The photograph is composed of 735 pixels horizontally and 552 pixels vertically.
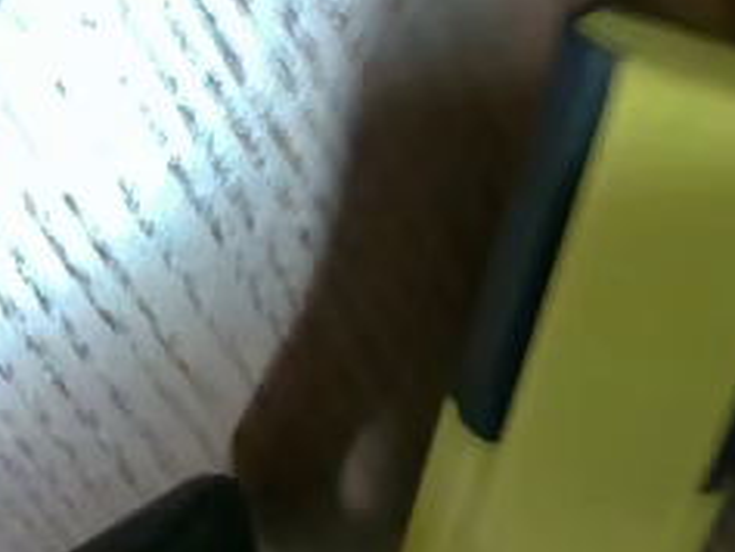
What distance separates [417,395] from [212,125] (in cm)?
3.0

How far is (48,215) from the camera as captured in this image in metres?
0.096

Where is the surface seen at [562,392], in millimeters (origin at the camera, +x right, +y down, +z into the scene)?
(15, 9, 76)

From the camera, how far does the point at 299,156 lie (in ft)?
0.286

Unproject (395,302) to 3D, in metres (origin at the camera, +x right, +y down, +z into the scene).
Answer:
(0.003, 0.002, 0.092)

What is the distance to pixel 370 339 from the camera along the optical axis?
9.4cm

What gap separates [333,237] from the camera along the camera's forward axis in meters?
0.090

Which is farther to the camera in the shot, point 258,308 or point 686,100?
point 258,308

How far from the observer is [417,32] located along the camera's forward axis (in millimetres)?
80

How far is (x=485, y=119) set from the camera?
0.267 ft

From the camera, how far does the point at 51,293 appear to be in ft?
0.327

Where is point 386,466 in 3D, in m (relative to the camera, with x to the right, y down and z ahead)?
(0.002, 0.018, 0.101)

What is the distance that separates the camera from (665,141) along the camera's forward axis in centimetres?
6.5

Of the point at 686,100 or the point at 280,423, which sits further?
the point at 280,423

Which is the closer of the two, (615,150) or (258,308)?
(615,150)

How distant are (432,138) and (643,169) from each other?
0.022 meters

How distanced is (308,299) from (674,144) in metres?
0.040

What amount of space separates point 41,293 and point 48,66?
0.071 ft

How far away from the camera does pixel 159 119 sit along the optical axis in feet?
0.291
